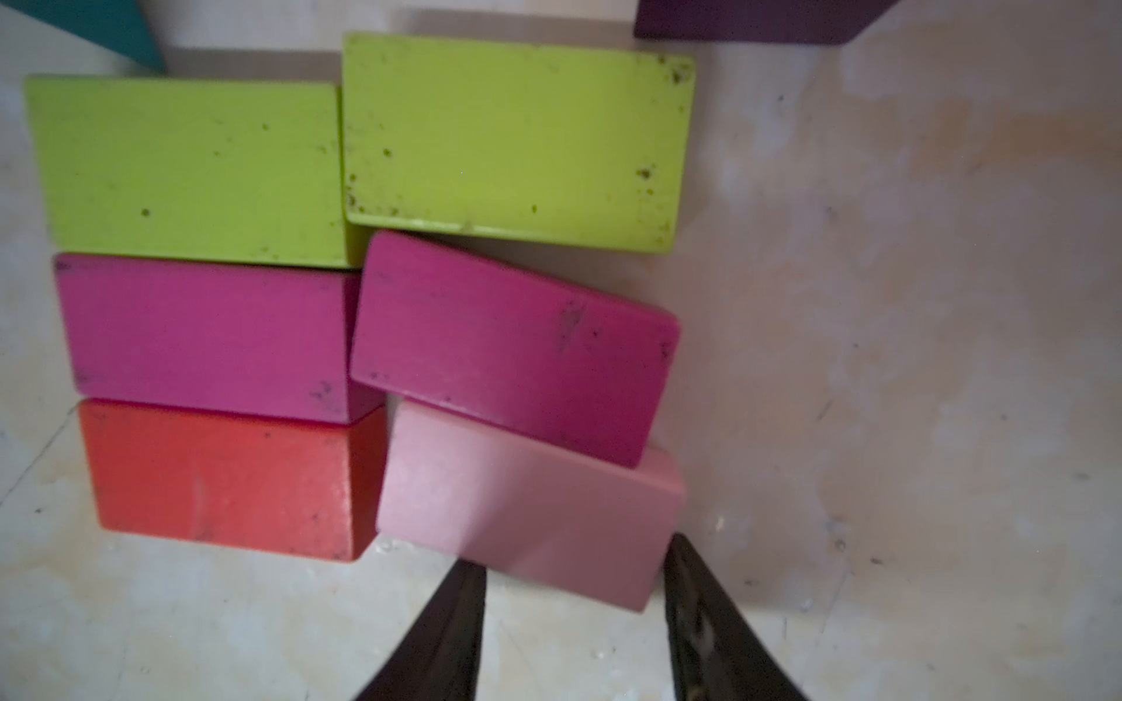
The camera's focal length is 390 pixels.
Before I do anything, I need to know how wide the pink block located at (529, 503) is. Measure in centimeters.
2.9cm
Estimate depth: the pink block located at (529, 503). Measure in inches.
3.2in
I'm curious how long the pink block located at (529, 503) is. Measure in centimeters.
6.0cm
